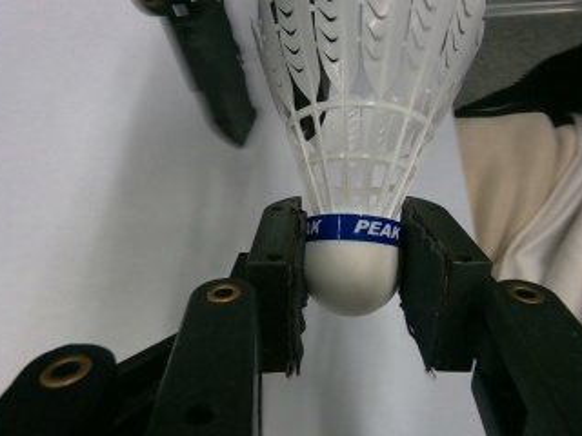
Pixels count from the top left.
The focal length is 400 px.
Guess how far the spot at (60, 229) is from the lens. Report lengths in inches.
About 8.9 in.
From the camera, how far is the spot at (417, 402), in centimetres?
About 15.6 cm.
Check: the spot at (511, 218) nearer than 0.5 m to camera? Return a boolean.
True
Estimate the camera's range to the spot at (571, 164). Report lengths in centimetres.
About 24.0 cm.
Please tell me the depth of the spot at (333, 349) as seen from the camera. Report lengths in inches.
About 6.7 in.
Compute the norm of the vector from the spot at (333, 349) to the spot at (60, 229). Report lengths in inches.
About 6.5 in.
